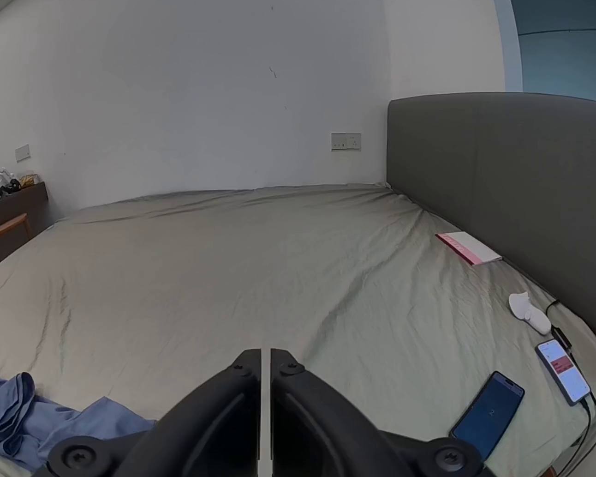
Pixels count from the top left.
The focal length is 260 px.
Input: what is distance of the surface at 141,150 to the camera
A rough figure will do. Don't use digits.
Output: One hundred twenty-five centimetres
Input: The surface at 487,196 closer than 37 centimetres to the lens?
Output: No
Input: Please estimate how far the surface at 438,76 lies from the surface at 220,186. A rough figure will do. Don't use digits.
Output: One hundred twenty-five centimetres
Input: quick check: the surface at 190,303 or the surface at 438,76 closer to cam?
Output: The surface at 190,303
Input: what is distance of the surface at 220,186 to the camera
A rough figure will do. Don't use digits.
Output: One hundred forty-two centimetres
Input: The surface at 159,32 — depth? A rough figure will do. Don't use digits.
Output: One hundred centimetres
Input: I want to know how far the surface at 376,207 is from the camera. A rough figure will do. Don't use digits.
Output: One hundred twelve centimetres
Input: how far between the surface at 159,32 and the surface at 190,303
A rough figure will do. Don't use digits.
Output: One hundred forty-five centimetres
